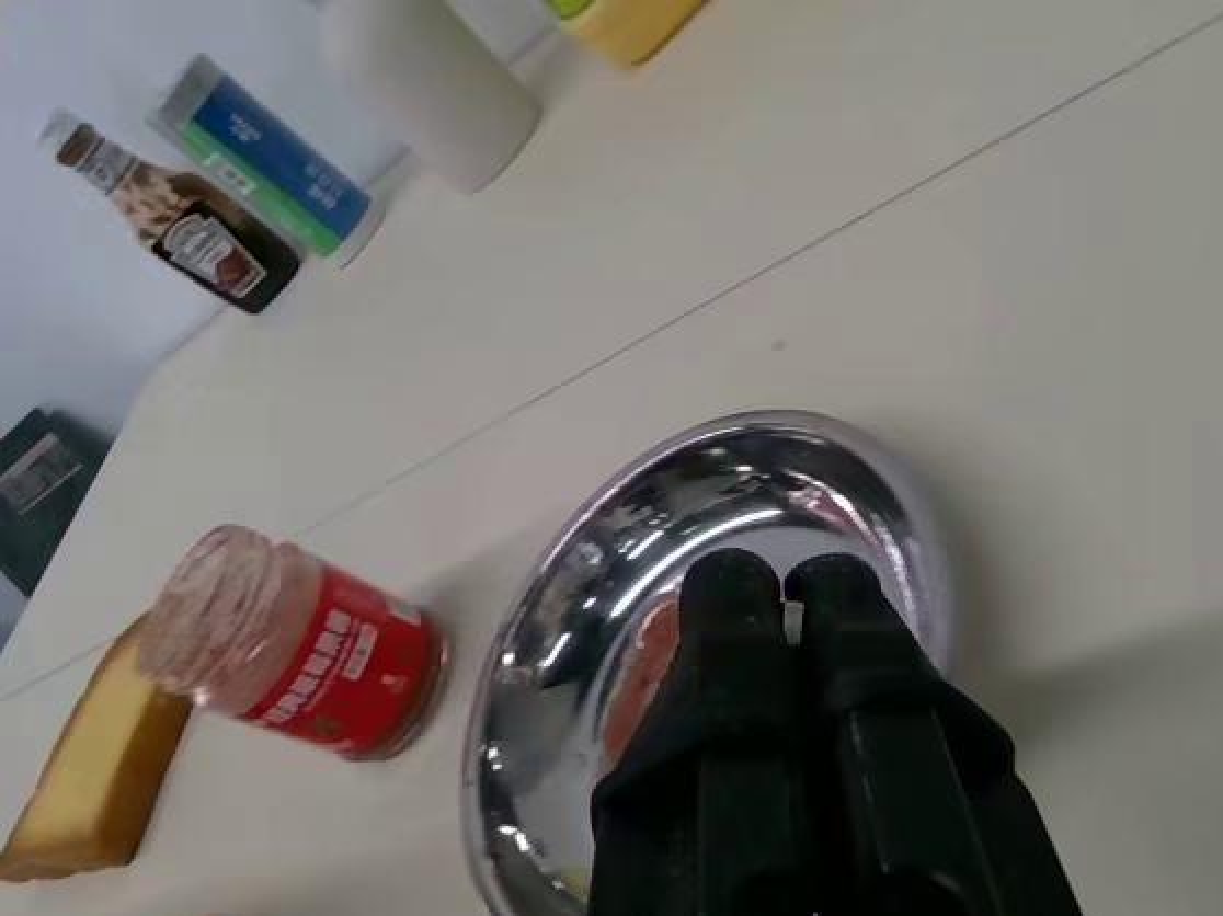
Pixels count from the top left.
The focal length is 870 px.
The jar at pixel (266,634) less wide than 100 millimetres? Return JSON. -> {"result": true}
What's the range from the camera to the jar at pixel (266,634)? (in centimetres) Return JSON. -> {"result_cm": 27}
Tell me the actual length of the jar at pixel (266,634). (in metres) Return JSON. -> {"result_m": 0.09}
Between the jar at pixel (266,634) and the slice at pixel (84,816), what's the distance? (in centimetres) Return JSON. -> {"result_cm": 23}
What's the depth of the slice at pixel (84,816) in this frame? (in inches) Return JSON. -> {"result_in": 16}
